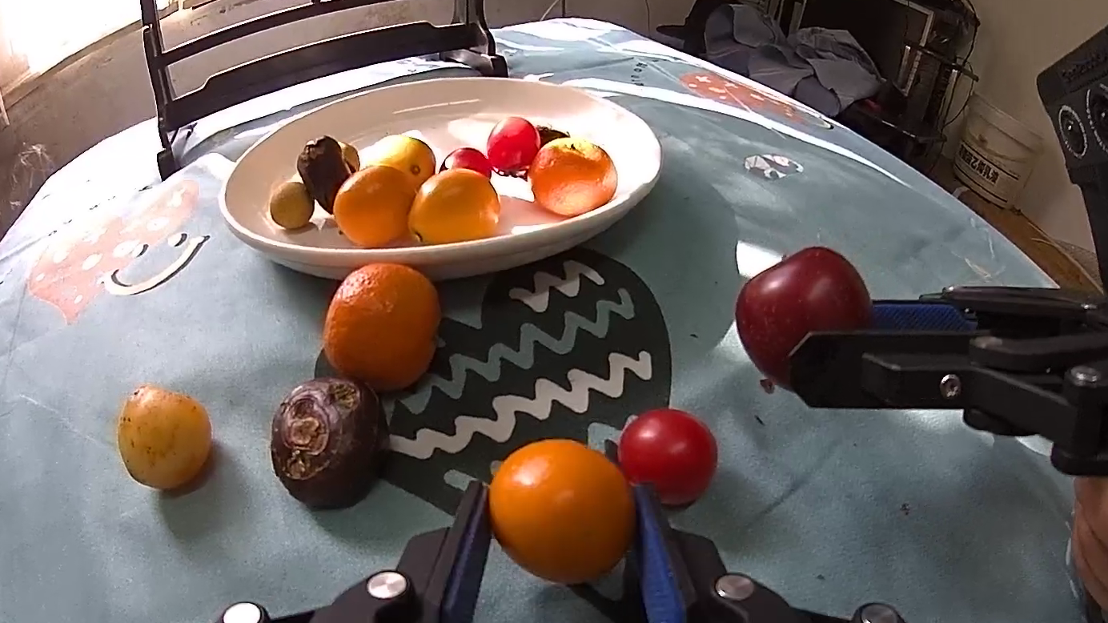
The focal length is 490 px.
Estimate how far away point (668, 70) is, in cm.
46.8
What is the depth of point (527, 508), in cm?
10.6
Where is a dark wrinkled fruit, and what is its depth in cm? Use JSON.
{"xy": [329, 432], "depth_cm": 13.9}
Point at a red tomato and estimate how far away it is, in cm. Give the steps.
Position in the image: (668, 451)
Endpoints: (627, 425), (710, 481)
Span in the image = √((710 - 627)² + (481 - 425)²) = 100 px
Actual span ≈ 3.0 cm
Depth = focal length · actual span / span in the image = 490 · 3.0 / 100 = 14.7 cm
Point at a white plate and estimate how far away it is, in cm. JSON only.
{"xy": [454, 110], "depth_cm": 34.1}
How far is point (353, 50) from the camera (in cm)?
40.3
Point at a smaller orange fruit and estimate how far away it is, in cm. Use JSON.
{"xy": [459, 205], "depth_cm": 20.0}
